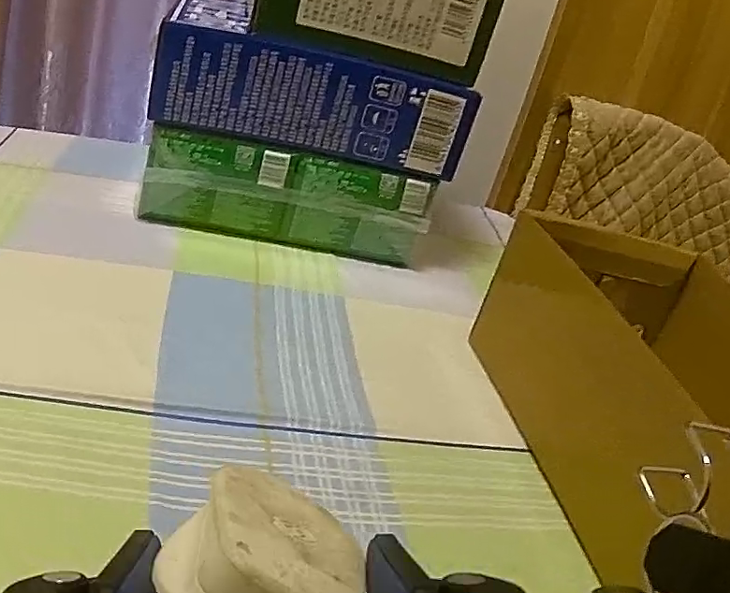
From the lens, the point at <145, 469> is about 36.5 centimetres away.
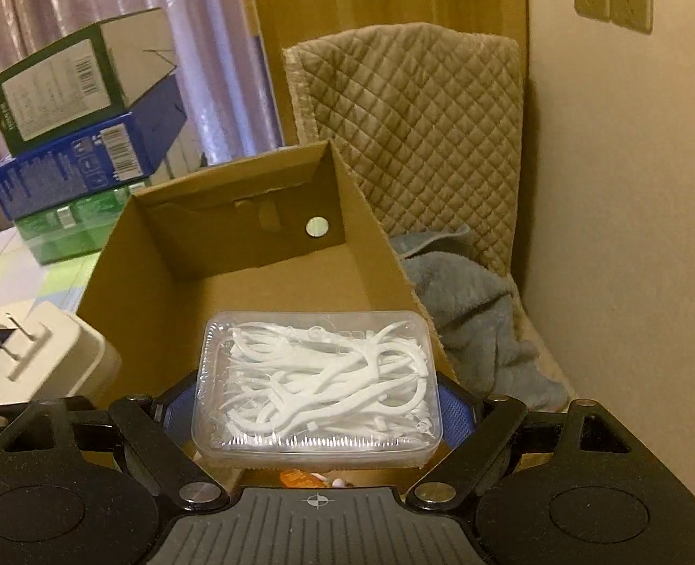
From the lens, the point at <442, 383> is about 11.9 centimetres away.
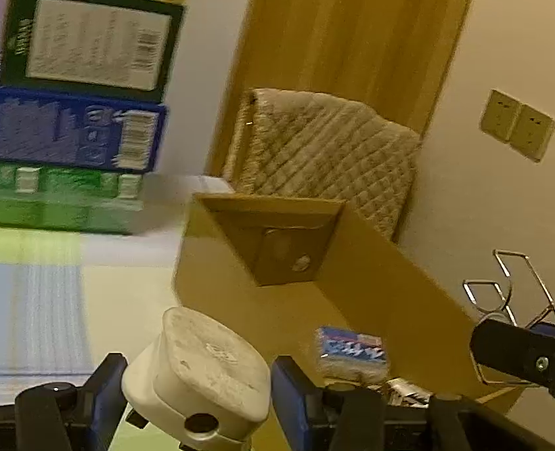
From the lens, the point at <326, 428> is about 10.1 centimetres away.
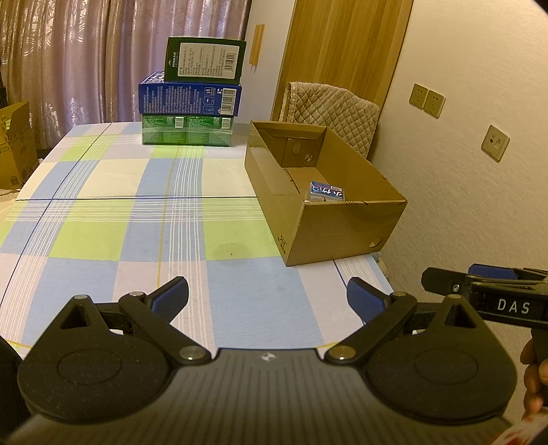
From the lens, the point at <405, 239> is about 92.8 centimetres away.
